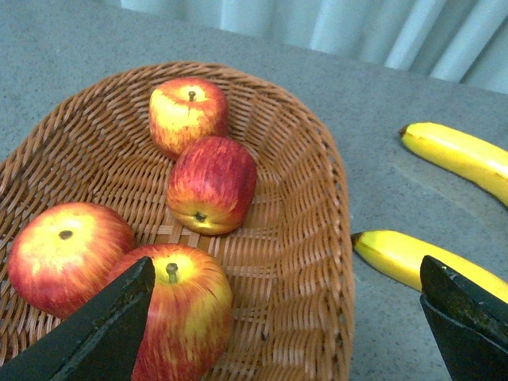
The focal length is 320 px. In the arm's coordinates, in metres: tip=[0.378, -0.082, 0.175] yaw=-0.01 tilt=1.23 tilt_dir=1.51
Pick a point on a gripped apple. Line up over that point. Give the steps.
Gripped apple: at (64, 254)
Where the gripper would land: (235, 362)
Error right in the image ≈ -0.102 m
Error up in the image ≈ 0.036 m
Image right, in the arm's axes = (cos(yaw), sin(yaw)) = (cos(-0.01), sin(-0.01)) = (1.000, -0.010)
Image up, in the arm's axes = (-sin(yaw), cos(yaw)) = (0.010, 1.000)
Move = error right · image right + error up · image up = -0.102 · (1.000, -0.010) + 0.036 · (0.010, 1.000) = (-0.102, 0.037) m
Goal = tip + move = (0.378, -0.082) + (-0.102, 0.037) = (0.276, -0.045) m
Distance to move = √((-0.102)² + 0.037²) = 0.109 m
Lined up before the move (within 0.02 m)? 0.109 ≥ 0.02, so no
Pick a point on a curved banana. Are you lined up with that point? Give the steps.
Curved banana: at (463, 154)
Where the gripper would land: (235, 362)
Error right in the image ≈ 0.232 m
Error up in the image ≈ 0.202 m
Image right, in the arm's axes = (cos(yaw), sin(yaw)) = (cos(-0.01), sin(-0.01)) = (1.000, -0.010)
Image up, in the arm's axes = (-sin(yaw), cos(yaw)) = (0.010, 1.000)
Move = error right · image right + error up · image up = 0.232 · (1.000, -0.010) + 0.202 · (0.010, 1.000) = (0.234, 0.200) m
Goal = tip + move = (0.378, -0.082) + (0.234, 0.200) = (0.612, 0.118) m
Distance to move = √(0.234² + 0.200²) = 0.308 m
Lined up (within 0.02 m)? 0.308 ≥ 0.02, so no
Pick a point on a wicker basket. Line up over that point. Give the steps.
Wicker basket: at (90, 151)
Where the gripper would land: (235, 362)
Error right in the image ≈ -0.135 m
Error up in the image ≈ 0.154 m
Image right, in the arm's axes = (cos(yaw), sin(yaw)) = (cos(-0.01), sin(-0.01)) = (1.000, -0.010)
Image up, in the arm's axes = (-sin(yaw), cos(yaw)) = (0.010, 1.000)
Move = error right · image right + error up · image up = -0.135 · (1.000, -0.010) + 0.154 · (0.010, 1.000) = (-0.133, 0.155) m
Goal = tip + move = (0.378, -0.082) + (-0.133, 0.155) = (0.245, 0.073) m
Distance to move = √((-0.133)² + 0.155²) = 0.204 m
Lined up before the move (within 0.02 m)? 0.204 ≥ 0.02, so no
